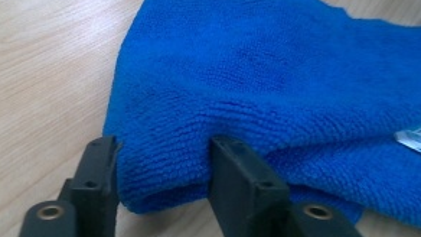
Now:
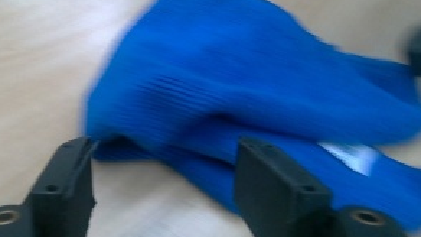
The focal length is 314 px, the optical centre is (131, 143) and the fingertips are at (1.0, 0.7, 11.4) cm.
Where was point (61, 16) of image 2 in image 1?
[55, 2]
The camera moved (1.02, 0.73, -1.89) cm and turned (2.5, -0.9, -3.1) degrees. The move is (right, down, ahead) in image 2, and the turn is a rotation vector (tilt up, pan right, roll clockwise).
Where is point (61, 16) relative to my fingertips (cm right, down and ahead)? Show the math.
Same point in image 1: (55, 2)
Lens distortion: small
Without the rotation = (55, 2) rotated by (-2.5, 0.9, 3.1) degrees = (69, 15)
Shift in x = 69 − 61 = 8 px, too small to triangulate
Depth by eye ≈ 24.7 cm
Right of the camera = (x − centre x) × depth / focal length = (61 − 131) × 24.7 / 314 = -5.5 cm
Down from the camera = (y − centre y) × depth / focal length = (16 − 143) × 24.7 / 314 = -10.0 cm
Offset = (right, down, depth) − fingertips = (-5.5, -10.0, 24.7) − (1.0, 0.7, 11.4) = (-6.5, -10.7, 13.3) cm
Would the fingertips close on that exact spot? no
